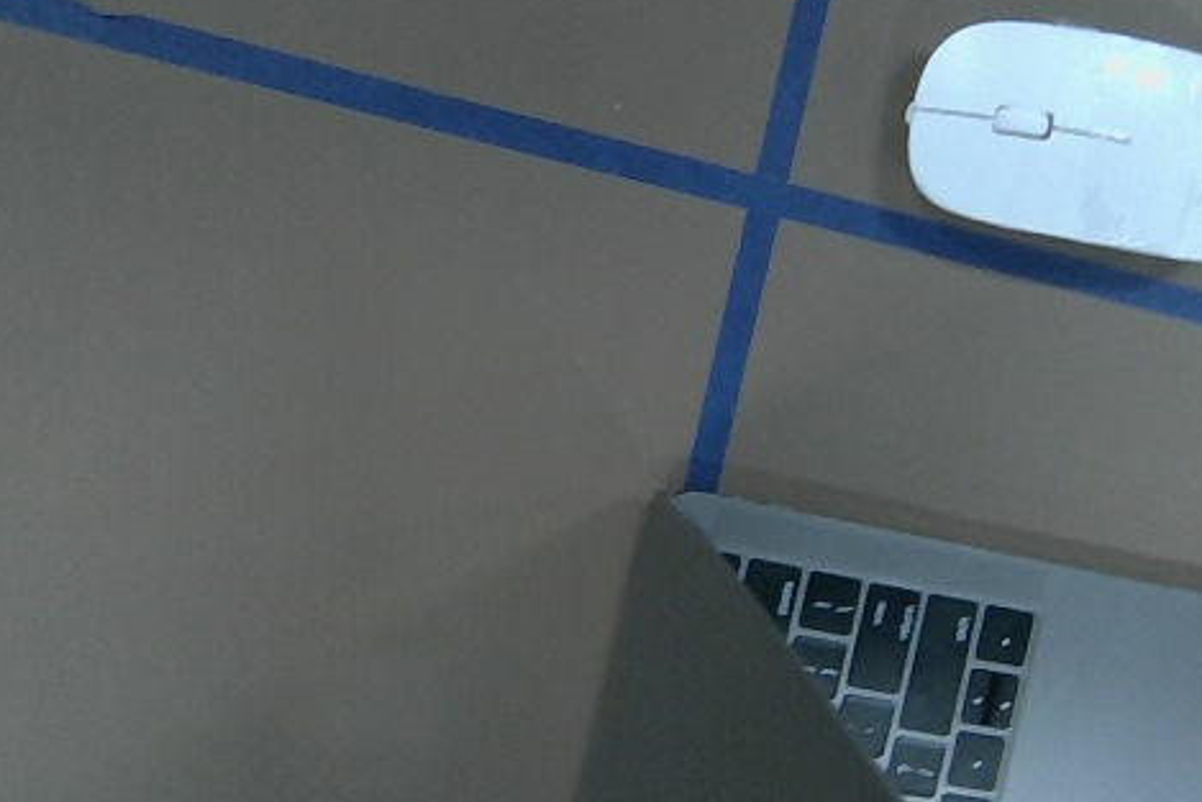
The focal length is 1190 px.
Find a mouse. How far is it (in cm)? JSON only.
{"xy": [1118, 142], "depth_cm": 33.1}
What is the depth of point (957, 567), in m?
0.345
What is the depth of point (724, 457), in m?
0.339
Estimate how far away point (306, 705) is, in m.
0.324
